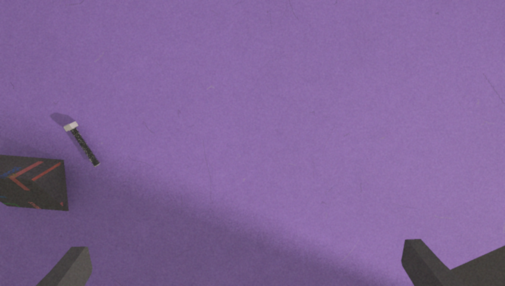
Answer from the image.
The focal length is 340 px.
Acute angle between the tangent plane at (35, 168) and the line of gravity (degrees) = 0
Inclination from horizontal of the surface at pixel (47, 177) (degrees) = 90
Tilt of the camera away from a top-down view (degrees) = 17
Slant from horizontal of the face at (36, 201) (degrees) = 40
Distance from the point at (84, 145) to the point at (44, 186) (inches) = 1.3
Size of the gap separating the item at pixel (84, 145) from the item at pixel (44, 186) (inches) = 0.7
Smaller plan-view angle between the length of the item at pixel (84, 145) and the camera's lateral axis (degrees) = 63
